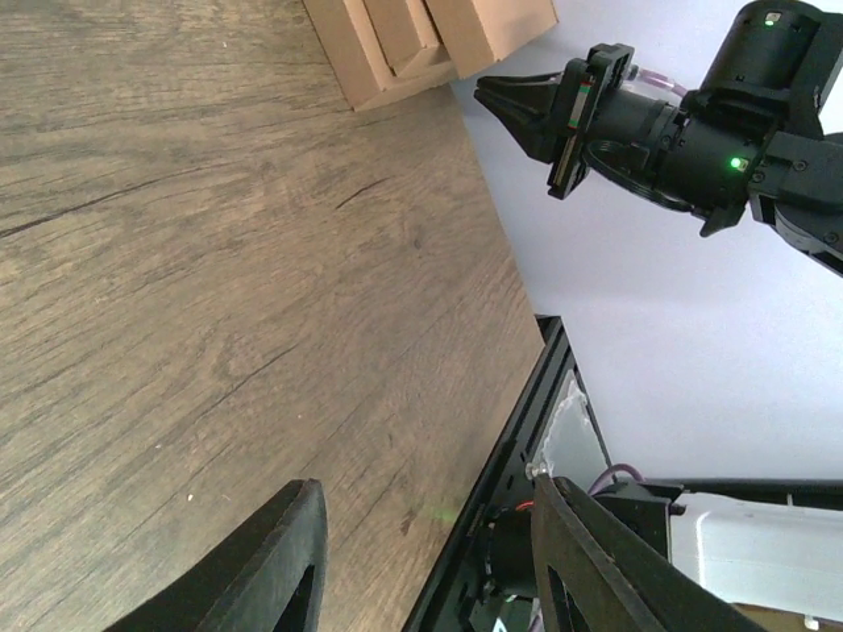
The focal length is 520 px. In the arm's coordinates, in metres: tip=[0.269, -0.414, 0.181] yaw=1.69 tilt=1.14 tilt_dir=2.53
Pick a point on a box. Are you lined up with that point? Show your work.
Box: at (481, 32)
Going straight down, the gripper lands at: (49, 498)
Error right in the image ≈ 0.154 m
Error up in the image ≈ 0.288 m
Image right, in the arm's axes = (cos(yaw), sin(yaw)) = (cos(1.69), sin(1.69)) = (-0.119, 0.993)
Image up, in the arm's axes = (-sin(yaw), cos(yaw)) = (-0.993, -0.119)
Move = error right × image right + error up × image up = 0.154 × (-0.119, 0.993) + 0.288 × (-0.993, -0.119) = (-0.304, 0.119) m
New position = tip + move = (0.269, -0.414) + (-0.304, 0.119) = (-0.035, -0.295) m
Distance to move = √((-0.304)² + 0.119²) = 0.326 m
Lined up (within 0.02 m)? 0.326 ≥ 0.02, so no
